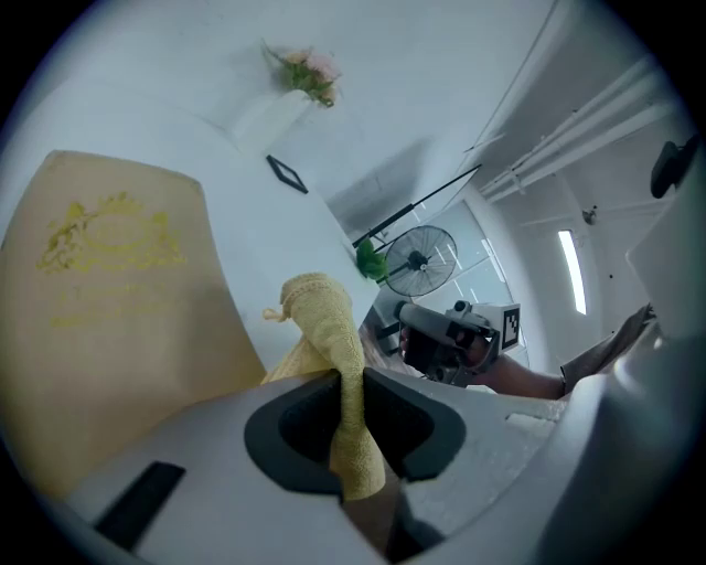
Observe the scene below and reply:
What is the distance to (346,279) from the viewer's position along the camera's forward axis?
0.479 m

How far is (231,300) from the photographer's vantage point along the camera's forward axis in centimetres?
11.0

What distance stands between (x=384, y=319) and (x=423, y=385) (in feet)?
10.565

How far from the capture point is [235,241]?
0.652 feet

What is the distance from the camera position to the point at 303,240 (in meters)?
0.376

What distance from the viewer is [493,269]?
2.656m

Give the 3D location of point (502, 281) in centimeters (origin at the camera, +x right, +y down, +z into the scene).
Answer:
(295.3, -5.1, 263.2)

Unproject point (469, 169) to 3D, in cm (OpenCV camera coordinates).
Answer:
(182.0, -179.8, 197.3)

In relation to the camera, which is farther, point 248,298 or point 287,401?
point 248,298

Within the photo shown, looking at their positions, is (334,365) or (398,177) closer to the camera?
(334,365)

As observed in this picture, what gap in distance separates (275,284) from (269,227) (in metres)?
0.123

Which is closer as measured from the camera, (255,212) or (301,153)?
(255,212)

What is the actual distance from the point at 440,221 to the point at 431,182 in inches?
47.22

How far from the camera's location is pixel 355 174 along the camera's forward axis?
870 mm

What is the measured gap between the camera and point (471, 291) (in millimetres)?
2858

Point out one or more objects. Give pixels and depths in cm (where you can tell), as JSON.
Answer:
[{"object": "book", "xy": [111, 298]}, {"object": "yellow cloth", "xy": [320, 319], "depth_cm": 11.2}]

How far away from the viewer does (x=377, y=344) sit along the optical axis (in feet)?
8.500

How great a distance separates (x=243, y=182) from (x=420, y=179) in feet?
5.665
